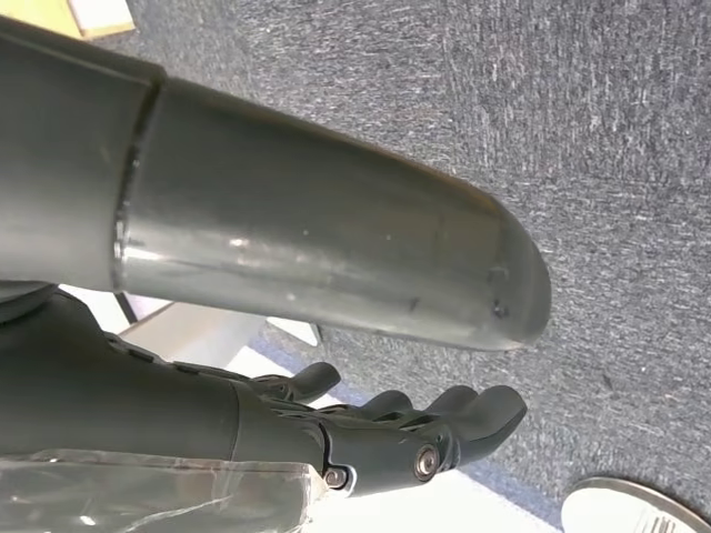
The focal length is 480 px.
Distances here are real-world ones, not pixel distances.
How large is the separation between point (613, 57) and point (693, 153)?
0.16m

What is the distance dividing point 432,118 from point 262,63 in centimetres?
49.8

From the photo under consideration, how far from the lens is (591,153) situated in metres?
0.66

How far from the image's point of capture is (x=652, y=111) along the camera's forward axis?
581 mm

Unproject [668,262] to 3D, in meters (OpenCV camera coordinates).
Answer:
(0.448, -0.006, 0.652)

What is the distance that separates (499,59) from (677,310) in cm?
45.8

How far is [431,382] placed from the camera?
123.9 cm

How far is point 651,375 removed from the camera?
2.481ft

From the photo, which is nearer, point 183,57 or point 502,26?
point 502,26

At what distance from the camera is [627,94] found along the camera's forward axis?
0.59 metres

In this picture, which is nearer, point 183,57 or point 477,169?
point 477,169

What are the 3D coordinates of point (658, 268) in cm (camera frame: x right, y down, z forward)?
(44.3, 0.2, 66.7)

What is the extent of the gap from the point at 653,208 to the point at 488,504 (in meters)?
0.93

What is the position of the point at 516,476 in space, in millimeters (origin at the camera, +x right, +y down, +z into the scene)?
(397, 521, 1146)

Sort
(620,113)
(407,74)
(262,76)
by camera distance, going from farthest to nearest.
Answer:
1. (262,76)
2. (407,74)
3. (620,113)

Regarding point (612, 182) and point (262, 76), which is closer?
point (612, 182)

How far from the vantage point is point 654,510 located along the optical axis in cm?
83.5

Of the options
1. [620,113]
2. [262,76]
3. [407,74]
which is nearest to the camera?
[620,113]

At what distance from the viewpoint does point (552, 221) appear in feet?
2.50

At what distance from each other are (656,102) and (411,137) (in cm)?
42.6

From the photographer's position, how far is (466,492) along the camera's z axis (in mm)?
1282

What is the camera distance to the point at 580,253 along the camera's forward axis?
0.75 meters

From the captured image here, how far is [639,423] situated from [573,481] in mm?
271
